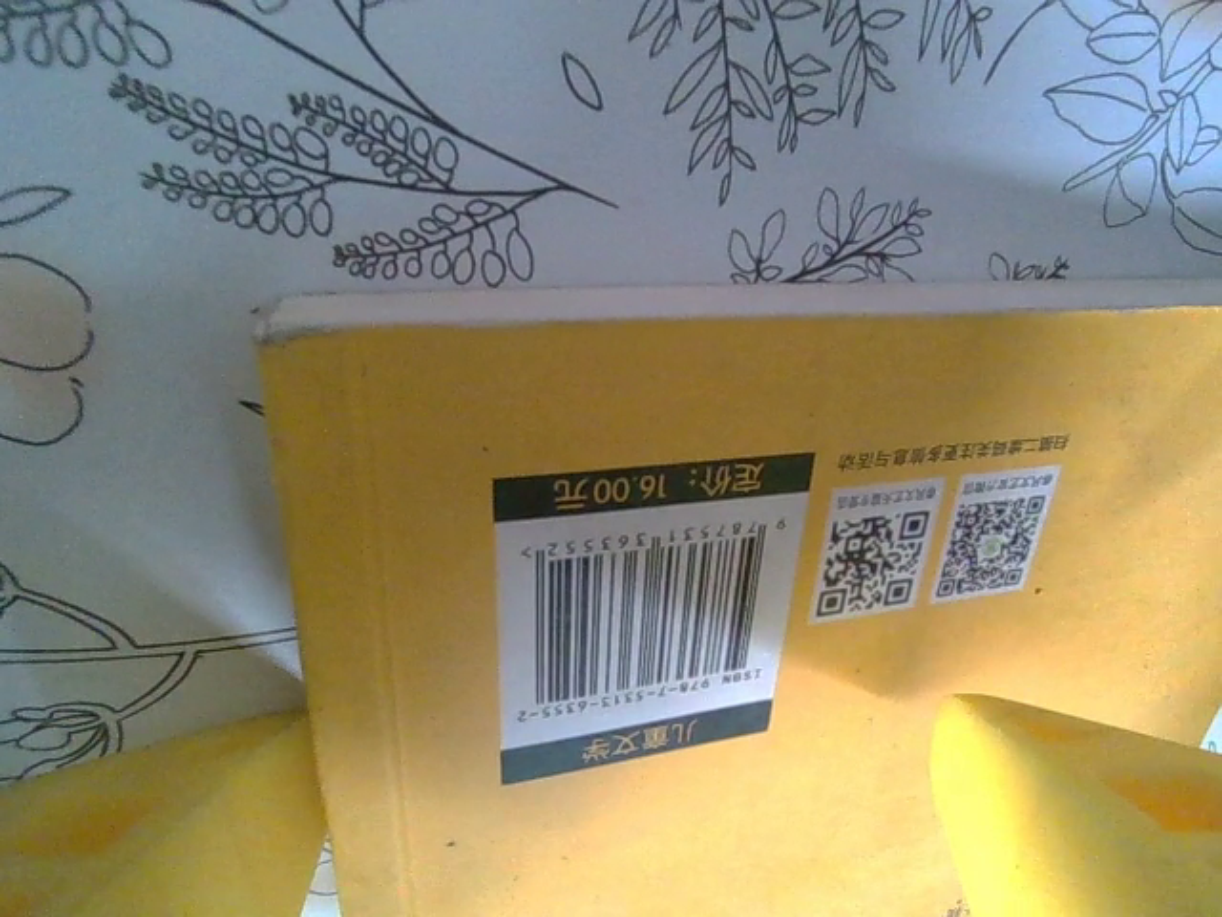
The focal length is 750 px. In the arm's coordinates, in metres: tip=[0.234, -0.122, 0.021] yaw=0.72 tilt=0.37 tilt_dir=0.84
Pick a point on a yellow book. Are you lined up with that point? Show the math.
Yellow book: pixel (655, 562)
Spot straight below the gripper: (631, 731)
Gap right in the picture ≈ 0.001 m
Gap up in the picture ≈ 0.027 m
Picture right, in the arm's axes = (cos(yaw), sin(yaw)) = (cos(0.72), sin(0.72)) = (0.752, 0.659)
Picture up, in the arm's axes = (-sin(yaw), cos(yaw)) = (-0.659, 0.752)
Move = gap right × picture right + gap up × picture up = 0.001 × (0.752, 0.659) + 0.027 × (-0.659, 0.752) = (-0.017, 0.021) m
Target = tip + move = (0.234, -0.122) + (-0.017, 0.021) = (0.217, -0.101) m
Length of the move = √((-0.017)² + 0.021²) = 0.027 m
Lined up (within 0.02 m)? 0.027 ≥ 0.02, so no
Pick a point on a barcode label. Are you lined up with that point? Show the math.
Barcode label: pixel (642, 616)
Spot straight below the gripper: (631, 731)
Gap right in the picture ≈ -0.001 m
Gap up in the picture ≈ 0.021 m
Picture right, in the arm's axes = (cos(yaw), sin(yaw)) = (cos(0.72), sin(0.72)) = (0.752, 0.659)
Picture up, in the arm's axes = (-sin(yaw), cos(yaw)) = (-0.659, 0.752)
Move = gap right × picture right + gap up × picture up = -0.001 × (0.752, 0.659) + 0.021 × (-0.659, 0.752) = (-0.015, 0.015) m
Target = tip + move = (0.234, -0.122) + (-0.015, 0.015) = (0.219, -0.107) m
Length of the move = √((-0.015)² + 0.015²) = 0.021 m
Lined up (within 0.02 m)? 0.021 ≥ 0.02, so no
